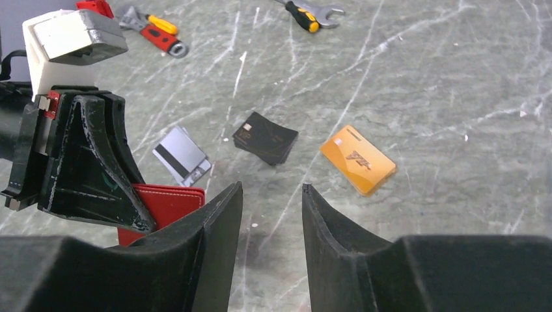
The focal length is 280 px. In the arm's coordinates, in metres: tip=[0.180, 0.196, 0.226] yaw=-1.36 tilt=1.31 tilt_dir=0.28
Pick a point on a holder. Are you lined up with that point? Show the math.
Holder: at (166, 203)
Where the gripper would land if lowered straight down: (324, 244)
Error right in the picture ≈ -0.117 m
Error up in the picture ≈ 0.019 m
Picture right, in the arm's axes = (cos(yaw), sin(yaw)) = (cos(-1.36), sin(-1.36)) = (0.209, -0.978)
Picture up, in the arm's axes = (-sin(yaw), cos(yaw)) = (0.978, 0.209)
Move = error right · picture right + error up · picture up = -0.117 · (0.209, -0.978) + 0.019 · (0.978, 0.209) = (-0.006, 0.118) m
Target = tip + move = (0.180, 0.196) + (-0.006, 0.118) = (0.174, 0.314) m
Length of the move = √((-0.006)² + 0.118²) = 0.118 m
Lined up (within 0.02 m)? 0.118 ≥ 0.02, so no
